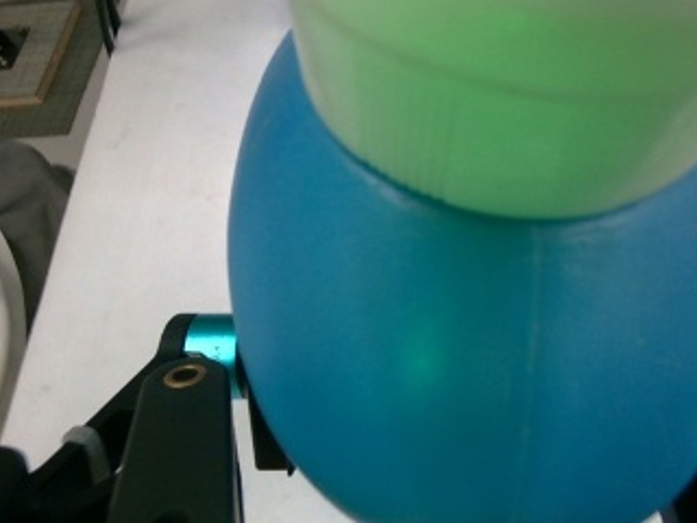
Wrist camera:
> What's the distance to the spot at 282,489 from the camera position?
20.3 cm
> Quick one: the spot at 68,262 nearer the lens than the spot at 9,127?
yes
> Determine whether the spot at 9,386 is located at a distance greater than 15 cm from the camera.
yes
